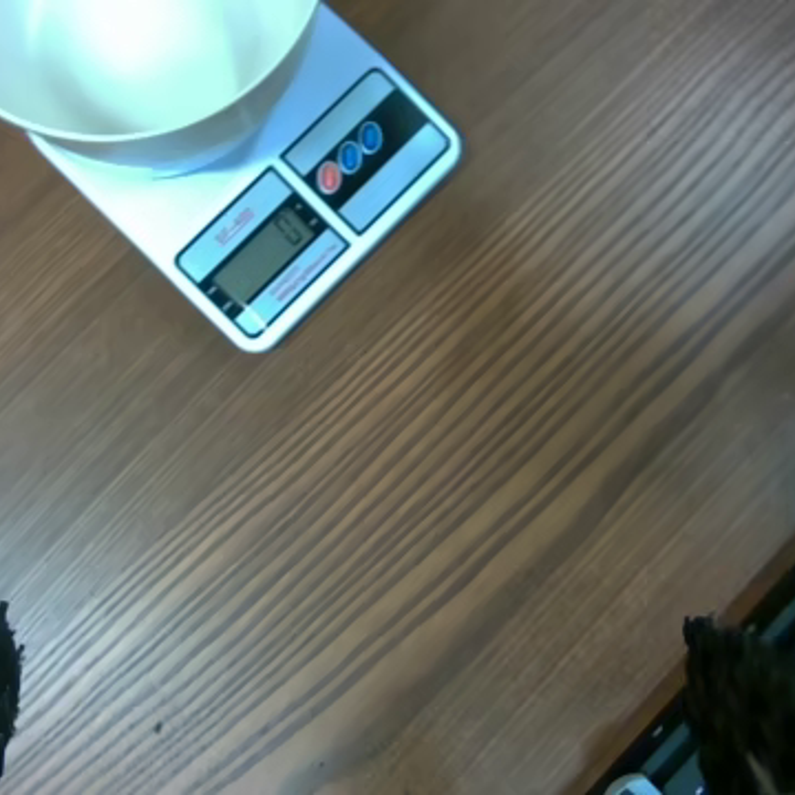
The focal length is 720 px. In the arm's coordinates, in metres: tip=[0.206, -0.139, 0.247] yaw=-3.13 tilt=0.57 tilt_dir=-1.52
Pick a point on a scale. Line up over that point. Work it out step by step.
Scale: at (255, 228)
Going straight down, the gripper lands at: (375, 527)
Gap right in the picture ≈ -0.058 m
Gap up in the picture ≈ 0.143 m
Picture right, in the arm's axes = (cos(yaw), sin(yaw)) = (cos(-3.13), sin(-3.13)) = (-1.000, -0.012)
Picture up, in the arm's axes = (-sin(yaw), cos(yaw)) = (0.012, -1.000)
Move = gap right · picture right + gap up · picture up = -0.058 · (-1.000, -0.012) + 0.143 · (0.012, -1.000) = (0.060, -0.142) m
Goal = tip + move = (0.206, -0.139) + (0.060, -0.142) = (0.266, -0.281) m
Length of the move = √(0.060² + (-0.142)²) = 0.154 m
Lined up before moving (within 0.02 m)? 0.154 ≥ 0.02, so no
